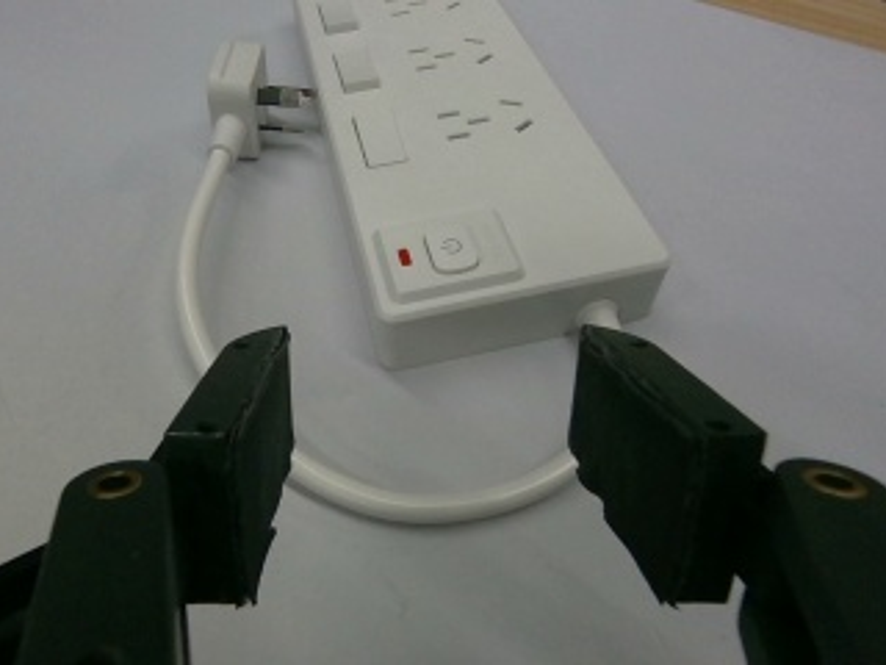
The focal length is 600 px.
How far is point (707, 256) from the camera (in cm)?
20.3
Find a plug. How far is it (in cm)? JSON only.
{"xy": [242, 92], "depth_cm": 21.9}
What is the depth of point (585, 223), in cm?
18.0
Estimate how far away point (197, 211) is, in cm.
19.9
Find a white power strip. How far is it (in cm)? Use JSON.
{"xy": [505, 236], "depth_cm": 17.6}
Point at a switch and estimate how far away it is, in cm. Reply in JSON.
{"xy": [350, 59], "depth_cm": 23.5}
